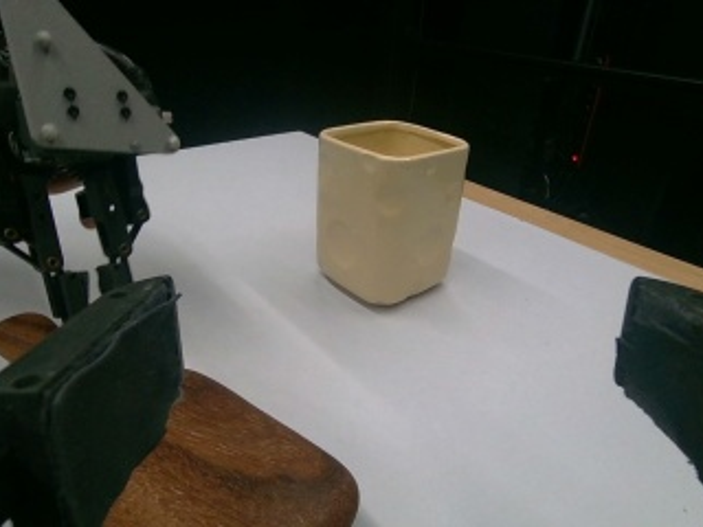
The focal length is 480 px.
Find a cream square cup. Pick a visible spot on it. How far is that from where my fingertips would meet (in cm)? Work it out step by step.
Where the fingertips would meet: pixel (395, 291), depth ≈ 11.2 cm
Cream square cup: pixel (392, 163), depth ≈ 27.9 cm
Forward = object depth - fingertip depth = 27.9 - 11.2 = 16.7 cm
Right of the fingertips ≈ 1.2 cm
Down from the fingertips ≈ -6.5 cm
Distance = √(forward² + right² + down²) = √(16.7² + 1.2² + (-6.5)²) = 18.0 cm
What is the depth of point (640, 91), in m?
0.992
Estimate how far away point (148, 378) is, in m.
0.078
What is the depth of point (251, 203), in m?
0.488
